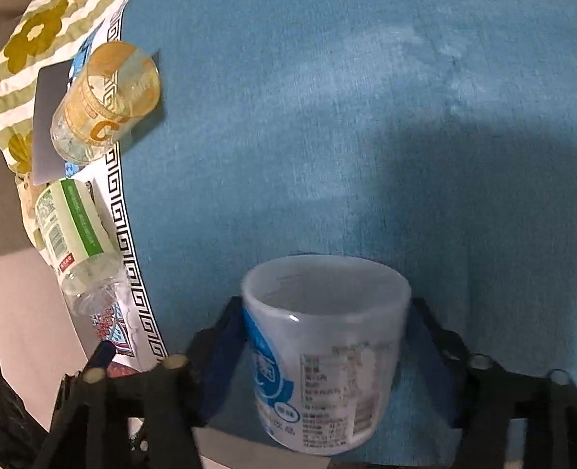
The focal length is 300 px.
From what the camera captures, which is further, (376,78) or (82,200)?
(82,200)

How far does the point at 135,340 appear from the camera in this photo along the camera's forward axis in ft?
0.832

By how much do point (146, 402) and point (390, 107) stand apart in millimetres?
135

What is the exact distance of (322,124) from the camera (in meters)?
0.126

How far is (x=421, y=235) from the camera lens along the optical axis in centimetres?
11.6

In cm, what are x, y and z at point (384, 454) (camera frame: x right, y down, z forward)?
(5.8, 14.9, 14.9)

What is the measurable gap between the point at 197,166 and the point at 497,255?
163 mm

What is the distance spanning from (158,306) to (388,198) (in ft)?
0.627

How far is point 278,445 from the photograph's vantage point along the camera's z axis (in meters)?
0.193

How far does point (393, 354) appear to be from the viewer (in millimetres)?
98

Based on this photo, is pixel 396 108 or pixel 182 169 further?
pixel 182 169

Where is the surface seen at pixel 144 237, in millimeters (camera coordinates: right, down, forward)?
(-110, 3, 205)

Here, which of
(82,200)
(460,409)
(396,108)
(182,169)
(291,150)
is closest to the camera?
(460,409)

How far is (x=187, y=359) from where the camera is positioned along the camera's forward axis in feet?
0.260

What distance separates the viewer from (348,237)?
132 mm

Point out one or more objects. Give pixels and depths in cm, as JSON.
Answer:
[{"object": "white cup", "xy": [324, 347], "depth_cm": 8.6}]

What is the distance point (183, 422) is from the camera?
0.056 meters
